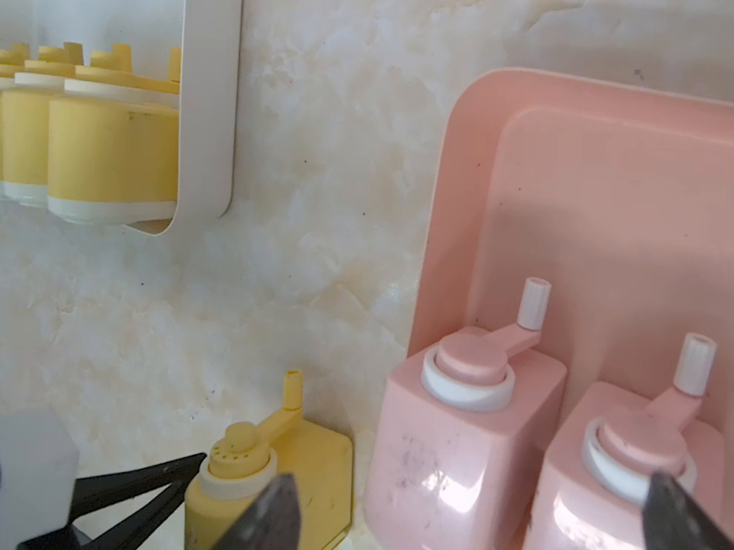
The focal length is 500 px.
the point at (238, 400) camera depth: 37.1cm.
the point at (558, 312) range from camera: 21.9cm.
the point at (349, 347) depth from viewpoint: 30.5cm.
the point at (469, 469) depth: 17.0cm.
